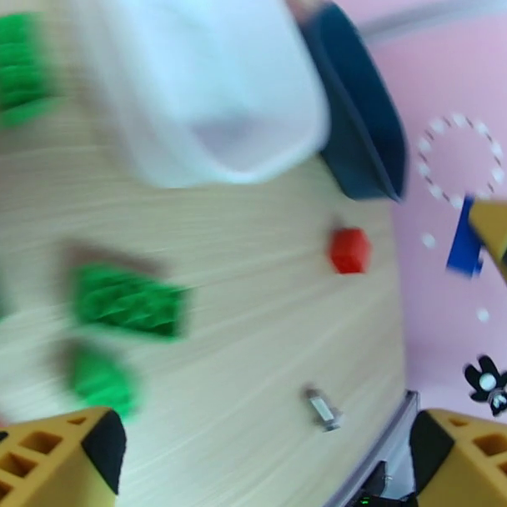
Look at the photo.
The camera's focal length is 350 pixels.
- Is nudging the red lego near (350, 248) to the right in the camera frame the way to close the gap between it and the gripper?
- No.
- Going straight to the green lego near (114, 298) from the red lego near (350, 248), does the wrist move toward the image's left or right side?
- Left.
- Would the green lego near (114, 298) sit on the left once the photo is rotated through 180 degrees?
- No.
